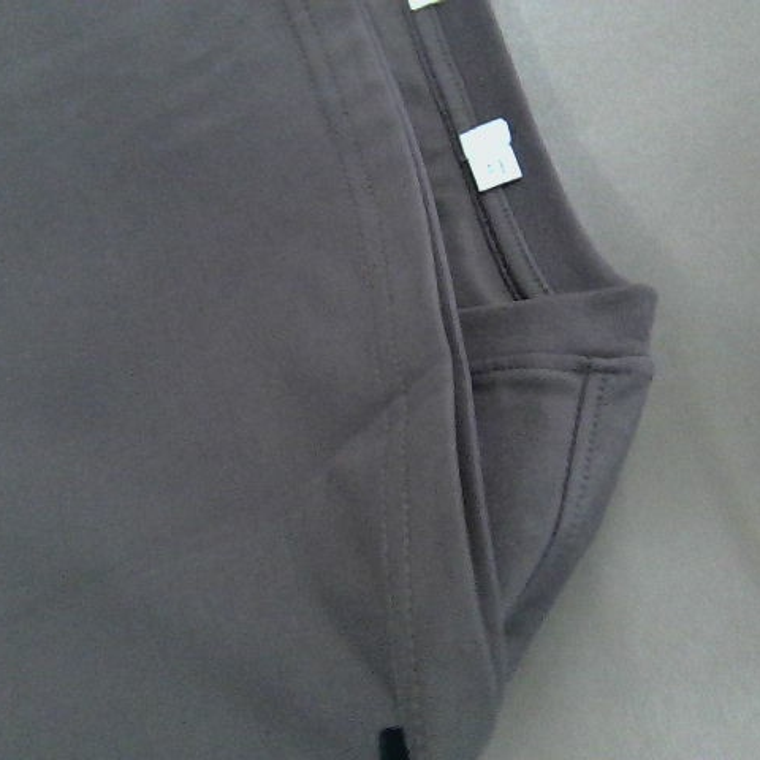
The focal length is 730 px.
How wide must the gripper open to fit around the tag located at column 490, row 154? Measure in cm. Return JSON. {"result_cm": 1.2}
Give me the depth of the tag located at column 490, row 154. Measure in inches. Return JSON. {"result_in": 8.0}
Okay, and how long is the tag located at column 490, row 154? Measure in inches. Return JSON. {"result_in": 0.7}
